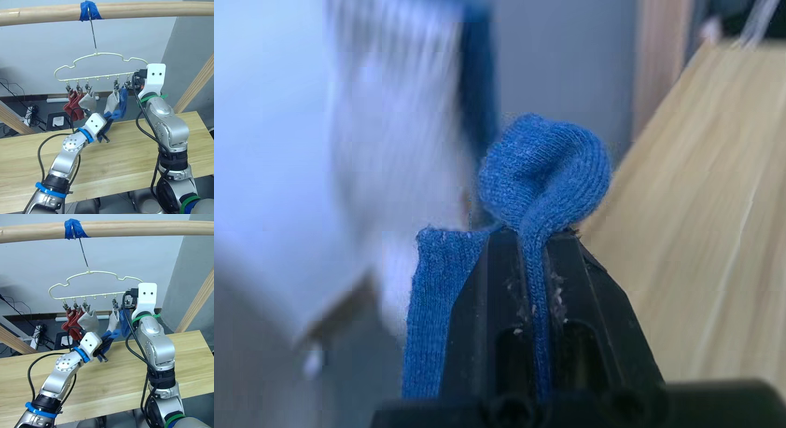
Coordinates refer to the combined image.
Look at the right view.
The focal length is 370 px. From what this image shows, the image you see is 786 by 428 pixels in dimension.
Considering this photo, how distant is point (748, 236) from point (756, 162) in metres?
0.077

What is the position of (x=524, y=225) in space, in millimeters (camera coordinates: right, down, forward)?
(6, 3, 90)

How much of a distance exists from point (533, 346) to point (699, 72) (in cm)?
41.3

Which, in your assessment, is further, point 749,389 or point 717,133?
point 717,133

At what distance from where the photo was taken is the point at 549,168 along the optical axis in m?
0.100

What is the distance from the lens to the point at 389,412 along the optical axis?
5.1cm

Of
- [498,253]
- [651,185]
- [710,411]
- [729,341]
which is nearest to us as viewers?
[710,411]

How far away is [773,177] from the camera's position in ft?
0.871

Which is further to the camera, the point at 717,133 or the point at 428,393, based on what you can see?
the point at 717,133

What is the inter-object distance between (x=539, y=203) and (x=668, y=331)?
0.511ft

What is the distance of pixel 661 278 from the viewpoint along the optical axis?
0.228m

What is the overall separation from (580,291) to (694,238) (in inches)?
8.28

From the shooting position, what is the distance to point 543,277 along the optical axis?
0.247 ft

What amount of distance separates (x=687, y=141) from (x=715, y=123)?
3.6cm

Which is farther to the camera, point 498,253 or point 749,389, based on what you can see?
point 498,253

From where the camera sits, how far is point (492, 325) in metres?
0.065

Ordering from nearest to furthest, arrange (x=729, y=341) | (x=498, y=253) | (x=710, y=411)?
(x=710, y=411) < (x=498, y=253) < (x=729, y=341)

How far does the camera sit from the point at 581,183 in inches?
3.53

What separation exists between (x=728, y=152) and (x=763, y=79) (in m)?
0.127

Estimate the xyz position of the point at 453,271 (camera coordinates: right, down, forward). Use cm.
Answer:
(-1.4, 1.7, 11.0)

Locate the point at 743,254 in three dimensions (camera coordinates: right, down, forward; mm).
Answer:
(153, 26, 229)

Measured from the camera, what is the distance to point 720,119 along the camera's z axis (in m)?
0.322

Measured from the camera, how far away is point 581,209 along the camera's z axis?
0.291ft
